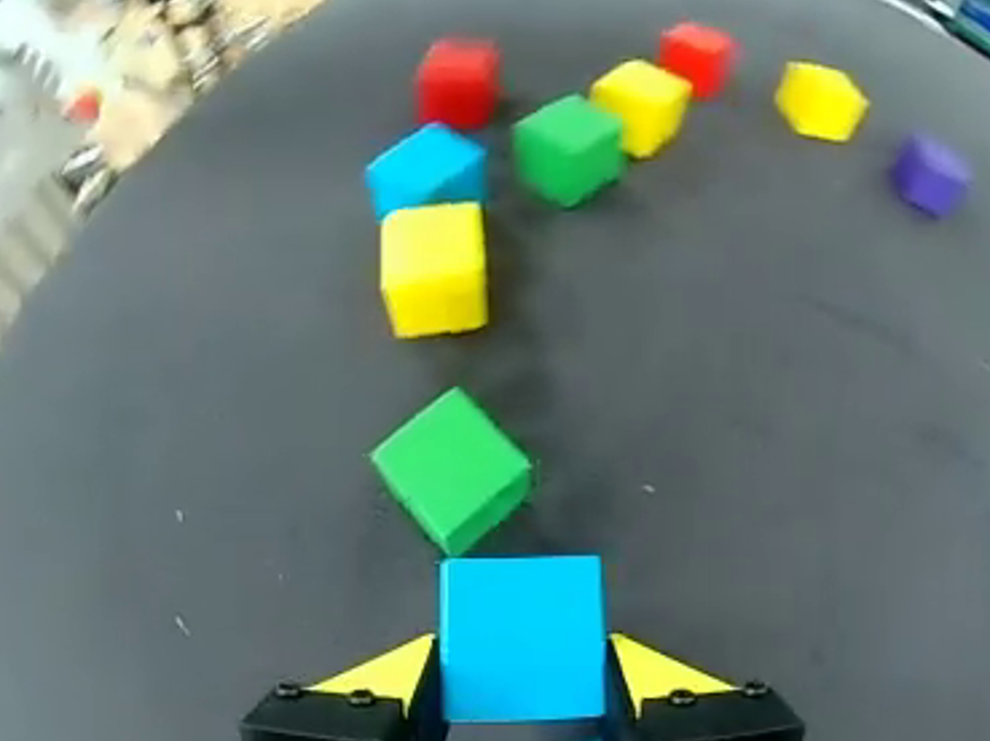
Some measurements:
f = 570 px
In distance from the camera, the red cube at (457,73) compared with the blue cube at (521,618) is farther.
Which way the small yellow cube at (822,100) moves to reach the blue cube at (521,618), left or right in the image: left.
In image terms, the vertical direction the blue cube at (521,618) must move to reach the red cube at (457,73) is up.
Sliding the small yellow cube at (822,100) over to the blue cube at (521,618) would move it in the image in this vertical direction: down.
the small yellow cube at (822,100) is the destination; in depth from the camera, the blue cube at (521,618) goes farther
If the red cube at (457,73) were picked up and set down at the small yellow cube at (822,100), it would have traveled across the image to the right.
